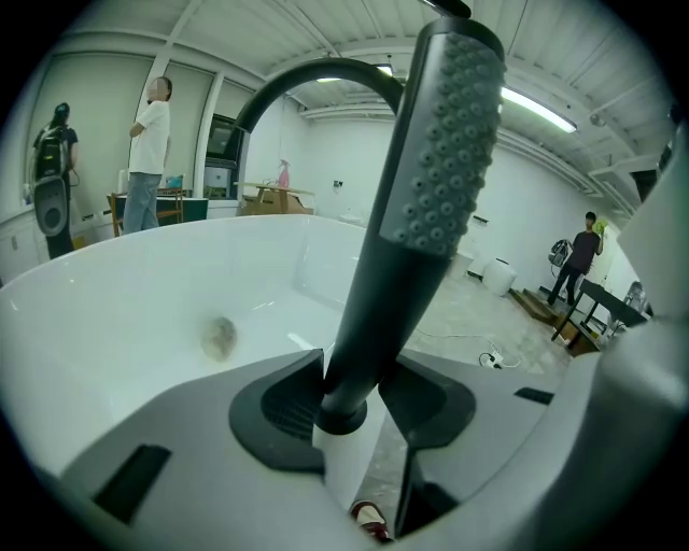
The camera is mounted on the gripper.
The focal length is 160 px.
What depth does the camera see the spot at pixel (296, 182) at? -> It's 3211 mm away.
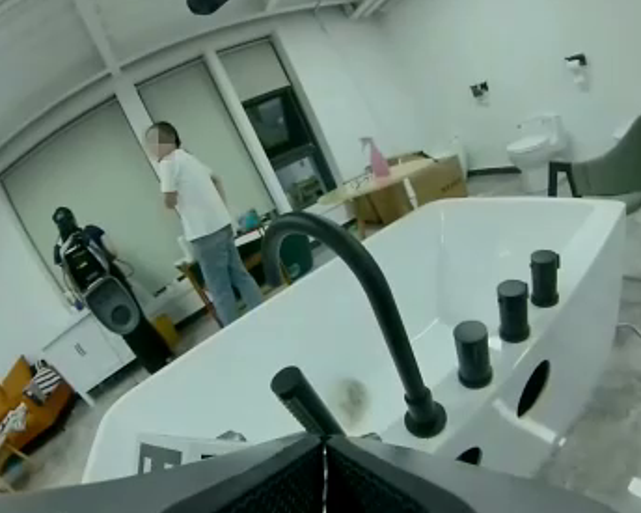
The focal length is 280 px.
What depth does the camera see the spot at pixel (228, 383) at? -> It's 787 mm away.
